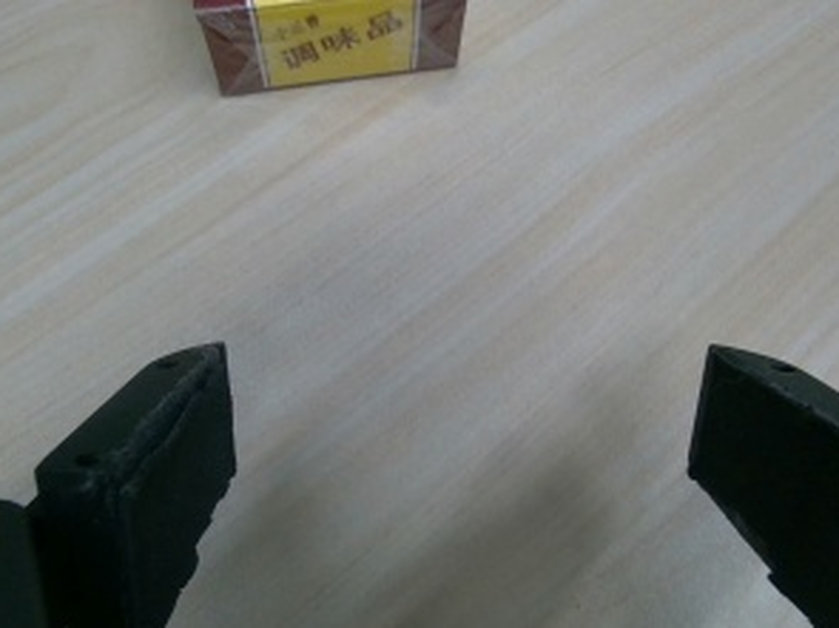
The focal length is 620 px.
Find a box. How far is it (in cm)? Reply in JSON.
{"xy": [285, 44], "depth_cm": 14.3}
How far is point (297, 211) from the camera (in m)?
0.143
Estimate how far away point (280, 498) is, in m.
0.119
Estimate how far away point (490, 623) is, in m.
0.112
